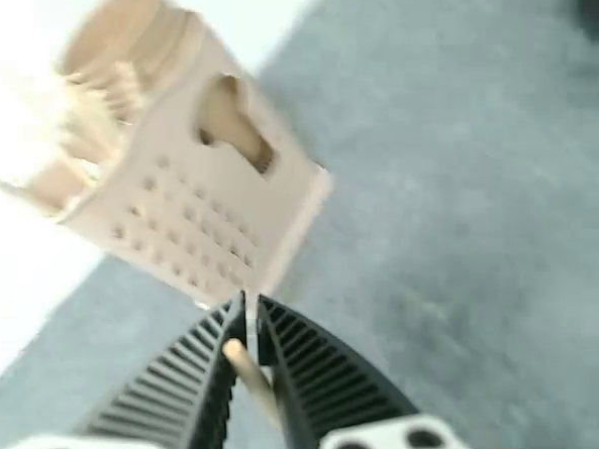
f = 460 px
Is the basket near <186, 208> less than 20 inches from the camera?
yes

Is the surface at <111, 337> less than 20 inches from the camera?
yes

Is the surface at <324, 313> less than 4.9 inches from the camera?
no

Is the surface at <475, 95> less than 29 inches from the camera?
yes

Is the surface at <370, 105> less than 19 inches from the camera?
yes

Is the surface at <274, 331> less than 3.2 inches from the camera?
no

